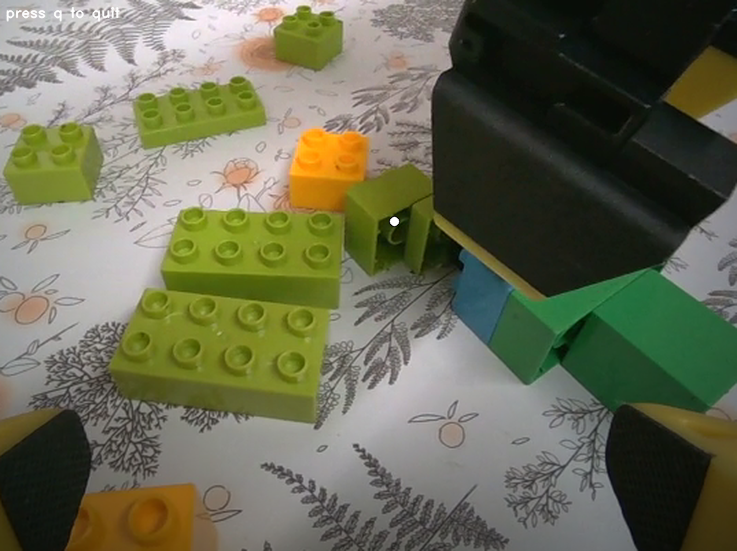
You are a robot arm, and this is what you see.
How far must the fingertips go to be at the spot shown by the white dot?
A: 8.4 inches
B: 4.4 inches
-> B
